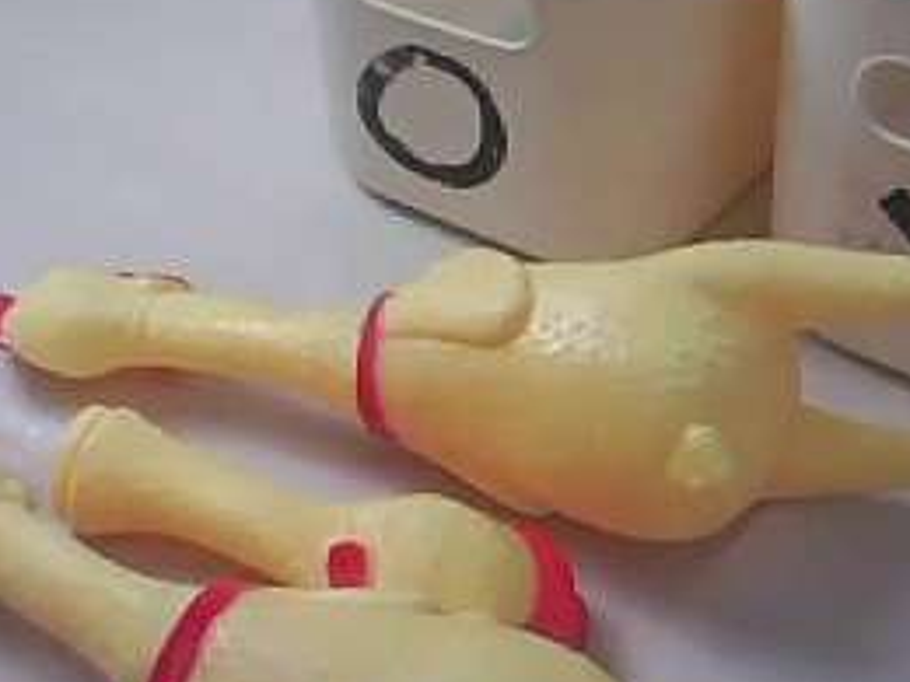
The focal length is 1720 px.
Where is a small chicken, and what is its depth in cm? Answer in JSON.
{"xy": [617, 396], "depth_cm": 46.4}
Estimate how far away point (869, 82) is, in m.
0.501
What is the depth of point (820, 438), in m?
0.504
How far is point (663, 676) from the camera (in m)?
0.479
